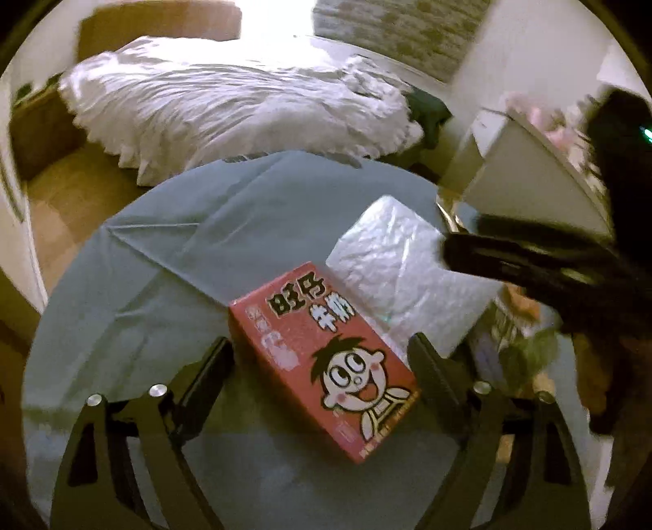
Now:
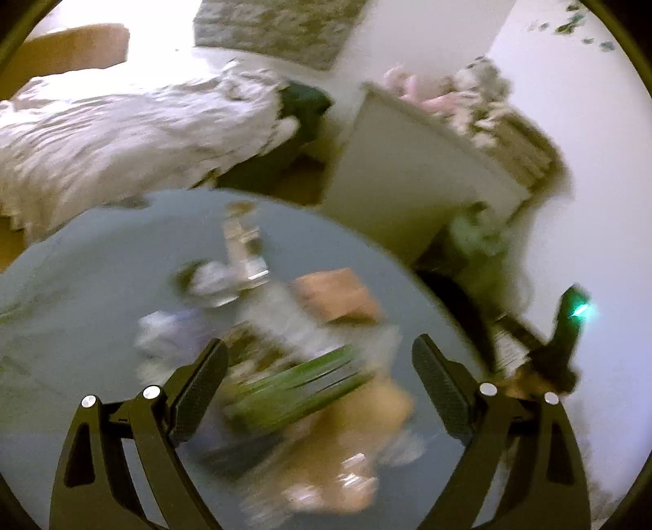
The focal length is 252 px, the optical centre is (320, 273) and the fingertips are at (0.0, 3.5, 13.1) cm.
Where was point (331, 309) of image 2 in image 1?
[521, 304]
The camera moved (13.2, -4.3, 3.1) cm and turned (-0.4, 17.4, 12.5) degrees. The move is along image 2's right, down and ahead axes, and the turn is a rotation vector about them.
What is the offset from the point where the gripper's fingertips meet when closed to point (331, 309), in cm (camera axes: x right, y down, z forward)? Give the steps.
Match in image 1: (521, 304)
Lens distortion: too large to triangulate
Depth ≈ 21.8 cm
Right of the camera = (x − centre x) × depth / focal length = (331 − 320) × 21.8 / 252 = 1.0 cm
Down from the camera = (y − centre y) × depth / focal length = (309 − 273) × 21.8 / 252 = 3.1 cm
Offset = (right, down, depth) − fingertips = (1.0, 3.1, 21.8) − (0.0, 3.5, 13.1) = (1.0, -0.4, 8.7) cm
Between the fingers? no
